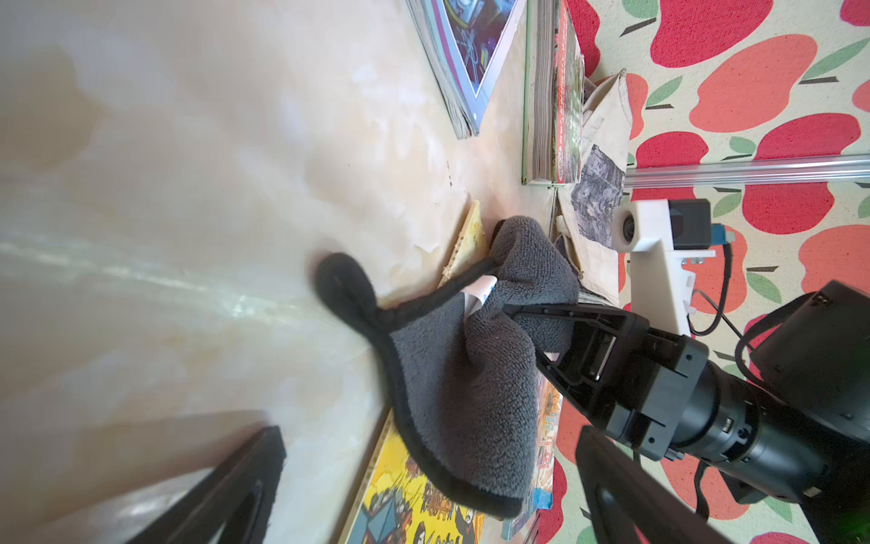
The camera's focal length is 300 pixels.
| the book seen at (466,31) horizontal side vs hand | right |
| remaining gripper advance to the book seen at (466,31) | 15.1 cm |
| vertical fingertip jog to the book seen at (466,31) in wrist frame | up by 12.3 cm |
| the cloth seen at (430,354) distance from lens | 15.5 cm |
